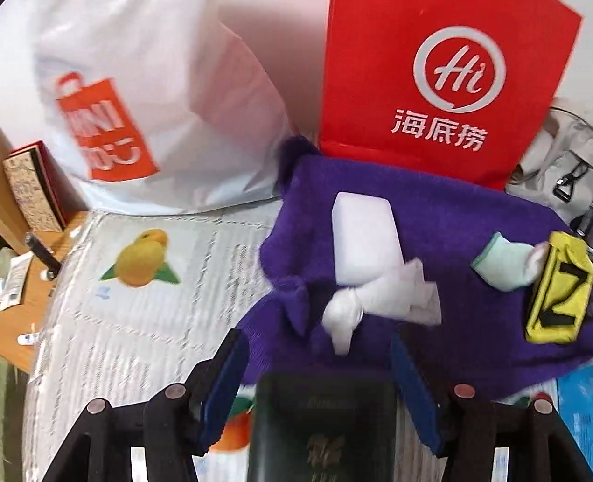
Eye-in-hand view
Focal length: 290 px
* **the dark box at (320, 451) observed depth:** 113 mm
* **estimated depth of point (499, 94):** 184 mm
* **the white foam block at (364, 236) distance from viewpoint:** 219 mm
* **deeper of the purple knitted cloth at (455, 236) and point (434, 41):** The purple knitted cloth at (455, 236)
